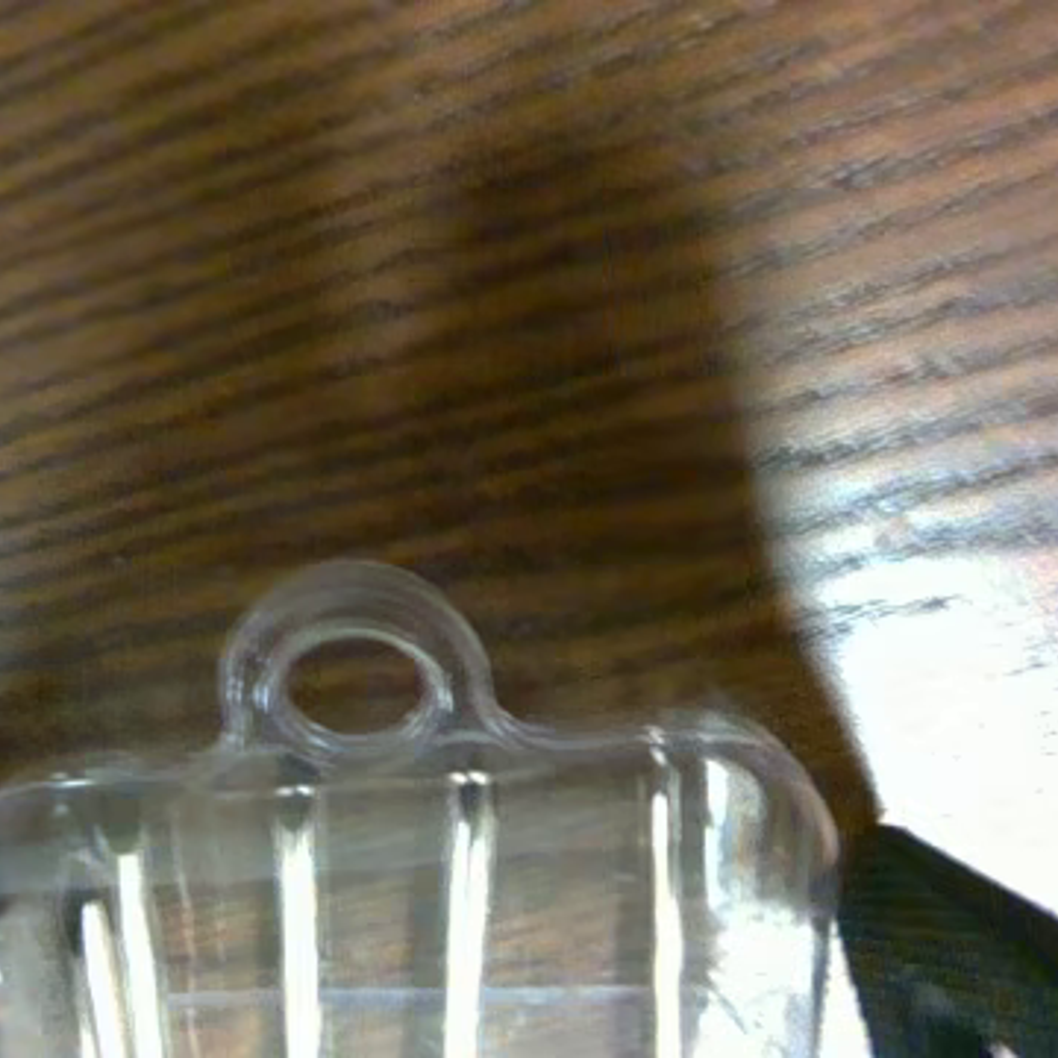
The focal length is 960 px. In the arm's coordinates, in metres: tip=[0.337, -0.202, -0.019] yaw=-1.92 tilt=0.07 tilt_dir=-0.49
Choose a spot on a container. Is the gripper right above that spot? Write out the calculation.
Container: at (462, 883)
Spot straight below the gripper: (403, 875)
Error right in the picture: about 0.005 m
Error up in the picture: about 0.008 m
Picture right, in the arm's axes = (cos(yaw), sin(yaw)) = (cos(-1.92), sin(-1.92)) = (-0.342, -0.940)
Picture up, in the arm's axes = (-sin(yaw), cos(yaw)) = (0.940, -0.342)
Move = error right * picture right + error up * picture up = 0.005 * (-0.342, -0.940) + 0.008 * (0.940, -0.342) = (0.006, -0.007) m
Target = tip + move = (0.337, -0.202) + (0.006, -0.007) = (0.343, -0.209) m
Length of the move = sqrt(0.006^2 + (-0.007)^2) = 0.009 m
Lined up (within 0.02 m)? 0.009 < 0.02, so yes
